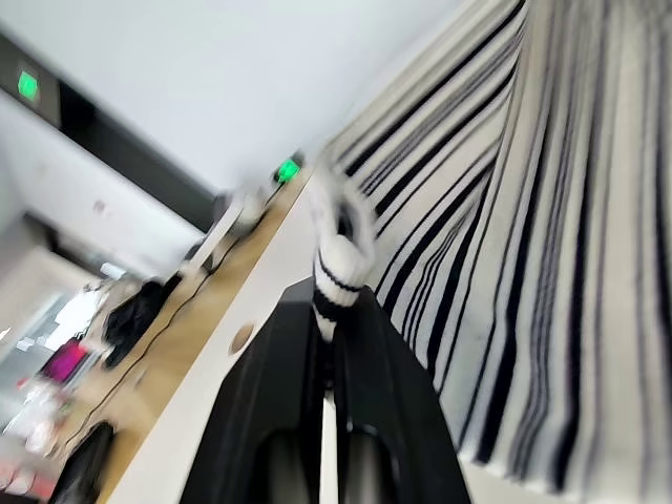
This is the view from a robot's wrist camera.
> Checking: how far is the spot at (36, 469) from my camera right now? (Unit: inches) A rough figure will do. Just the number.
22
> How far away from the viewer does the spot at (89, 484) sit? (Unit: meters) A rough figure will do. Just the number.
0.43
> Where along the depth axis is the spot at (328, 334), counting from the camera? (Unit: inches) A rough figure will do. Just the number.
3
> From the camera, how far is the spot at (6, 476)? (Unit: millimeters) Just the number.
520
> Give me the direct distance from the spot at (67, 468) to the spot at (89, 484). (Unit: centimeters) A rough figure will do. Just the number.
11
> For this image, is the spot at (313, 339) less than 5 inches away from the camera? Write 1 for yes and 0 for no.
1
